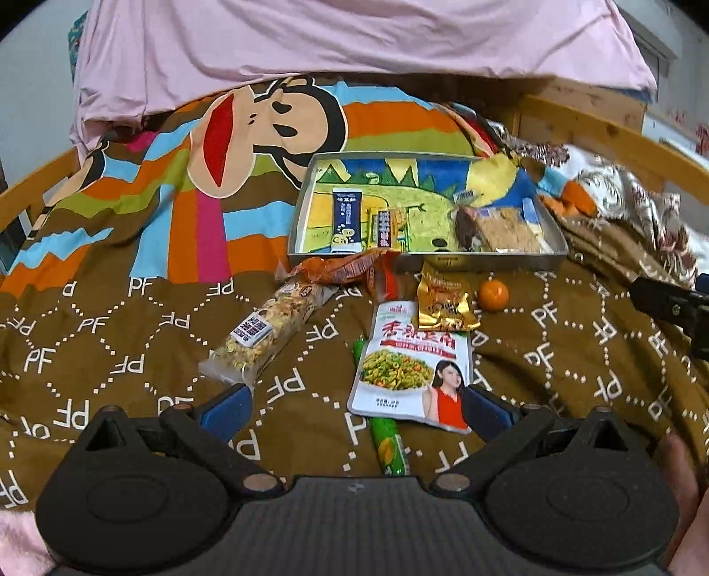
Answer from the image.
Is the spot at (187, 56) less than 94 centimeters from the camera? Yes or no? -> yes
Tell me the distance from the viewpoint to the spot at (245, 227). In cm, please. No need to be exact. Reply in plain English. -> The spot at (245, 227) has a depth from the camera of 43 centimeters.
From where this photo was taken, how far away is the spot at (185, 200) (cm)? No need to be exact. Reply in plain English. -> In this image, the depth of the spot at (185, 200) is roughly 44 centimeters.
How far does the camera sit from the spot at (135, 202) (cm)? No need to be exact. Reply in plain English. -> From the lens, the spot at (135, 202) is about 44 centimeters away.
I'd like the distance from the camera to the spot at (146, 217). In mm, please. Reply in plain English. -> From the lens, the spot at (146, 217) is about 380 millimeters away.
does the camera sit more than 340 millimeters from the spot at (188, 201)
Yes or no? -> yes
